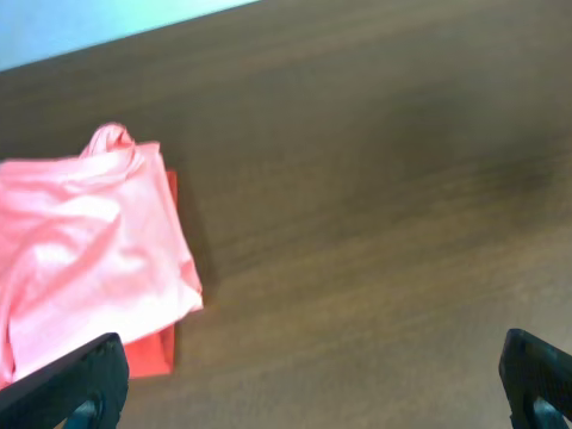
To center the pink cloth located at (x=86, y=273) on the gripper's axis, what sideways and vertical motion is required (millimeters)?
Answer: It's 198 millimeters to the left and 118 millimeters down.
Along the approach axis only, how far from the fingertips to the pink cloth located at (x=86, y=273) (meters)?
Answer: I'd say 0.202 meters.
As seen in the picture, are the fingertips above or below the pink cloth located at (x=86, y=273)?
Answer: In the picture, the fingertips are below the pink cloth located at (x=86, y=273).
